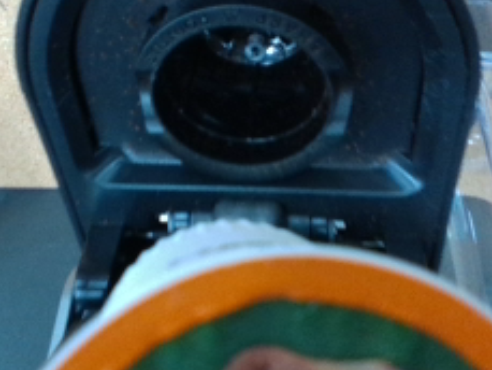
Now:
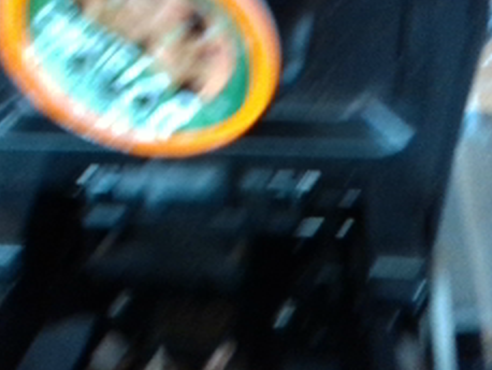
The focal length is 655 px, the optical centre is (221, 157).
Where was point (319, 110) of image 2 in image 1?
[352, 161]
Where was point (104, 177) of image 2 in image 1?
[182, 214]
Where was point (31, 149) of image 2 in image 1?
[130, 188]
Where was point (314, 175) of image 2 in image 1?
[346, 212]
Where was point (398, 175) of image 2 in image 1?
[410, 212]
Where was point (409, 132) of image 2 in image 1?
[419, 177]
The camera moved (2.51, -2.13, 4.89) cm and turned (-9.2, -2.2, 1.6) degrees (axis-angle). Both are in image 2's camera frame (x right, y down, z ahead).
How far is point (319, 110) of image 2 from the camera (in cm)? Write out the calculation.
Match in image 1: (352, 161)
Lens distortion: small
Without the rotation = (352, 161) rotated by (9.2, 2.2, -1.6) degrees = (379, 50)
Parallax in x = 379 - 319 = 60 px
Pixels from centre = 379 - 221 = 158 px
Depth = (focal length * move right - pixels from centre * move ahead) / parallax = (655 * 2.51 - 158 * 4.89) / 60 = (1644.05 - 772.62) / 60 = 871.43 / 60 = 14.5 cm
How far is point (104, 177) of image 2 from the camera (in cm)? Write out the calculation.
Match in image 1: (182, 214)
Lens distortion: small
Without the rotation = (182, 214) rotated by (9.2, 2.2, -1.6) degrees = (207, 109)
Parallax in x = 207 - 104 = 103 px
Pixels from centre = 207 - 221 = -14 px
Depth = (focal length * move right - pixels from centre * move ahead) / parallax = (655 * 2.51 - (-14) * 4.89) / 103 = (1644.05 - (-68.46)) / 103 = 1712.51 / 103 = 16.6 cm
